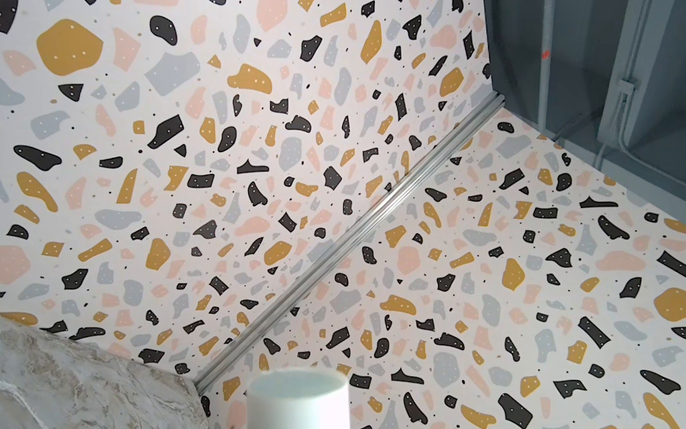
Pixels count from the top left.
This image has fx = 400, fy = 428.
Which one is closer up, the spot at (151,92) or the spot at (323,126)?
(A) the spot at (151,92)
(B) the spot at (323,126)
(A)
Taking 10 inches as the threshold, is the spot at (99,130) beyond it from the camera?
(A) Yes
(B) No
(A)
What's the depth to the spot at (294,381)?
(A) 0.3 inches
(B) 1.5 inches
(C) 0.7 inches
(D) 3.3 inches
(D)
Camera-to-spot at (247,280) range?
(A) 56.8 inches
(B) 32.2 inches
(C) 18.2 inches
(B)
